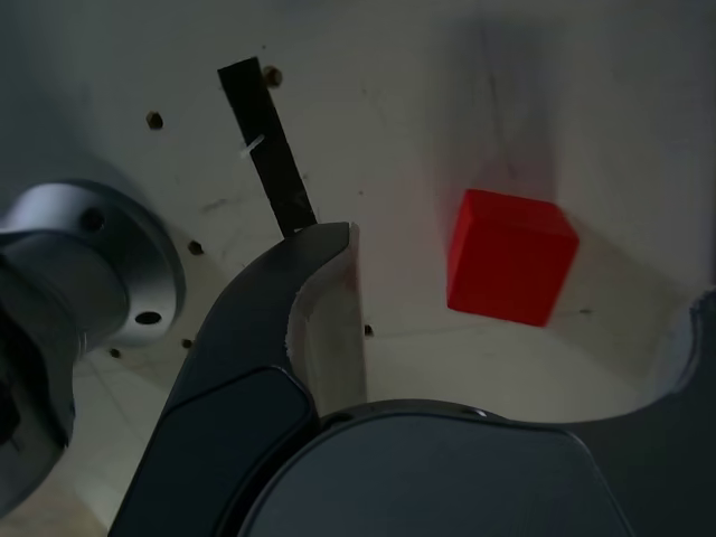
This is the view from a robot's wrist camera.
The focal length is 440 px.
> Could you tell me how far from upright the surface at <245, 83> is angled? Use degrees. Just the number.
90
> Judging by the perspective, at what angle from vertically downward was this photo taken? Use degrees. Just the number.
30
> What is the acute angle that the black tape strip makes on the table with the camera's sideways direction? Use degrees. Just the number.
72
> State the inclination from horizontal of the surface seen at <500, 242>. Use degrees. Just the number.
3
